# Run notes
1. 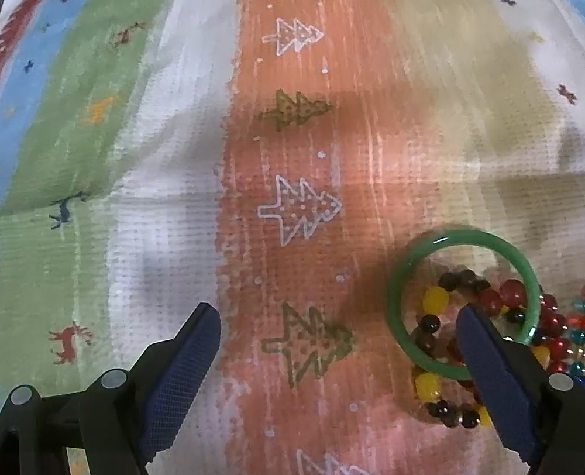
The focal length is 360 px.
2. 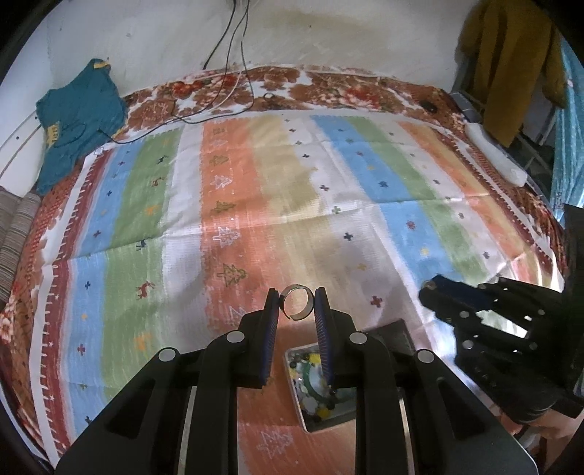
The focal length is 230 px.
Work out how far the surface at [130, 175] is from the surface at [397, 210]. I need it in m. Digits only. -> 0.594
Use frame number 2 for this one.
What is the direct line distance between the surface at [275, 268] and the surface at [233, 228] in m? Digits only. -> 0.095
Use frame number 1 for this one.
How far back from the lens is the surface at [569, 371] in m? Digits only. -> 0.139
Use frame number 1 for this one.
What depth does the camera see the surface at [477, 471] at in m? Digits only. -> 0.132
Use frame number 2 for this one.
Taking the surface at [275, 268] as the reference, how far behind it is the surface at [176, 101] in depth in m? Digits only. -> 0.278
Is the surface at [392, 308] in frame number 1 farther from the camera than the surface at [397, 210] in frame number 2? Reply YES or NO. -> NO
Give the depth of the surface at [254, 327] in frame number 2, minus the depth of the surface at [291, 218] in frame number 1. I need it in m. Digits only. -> -0.095
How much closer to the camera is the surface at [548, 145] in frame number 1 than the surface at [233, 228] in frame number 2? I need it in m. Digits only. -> 0.175
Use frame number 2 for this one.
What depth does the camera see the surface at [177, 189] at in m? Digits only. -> 0.387
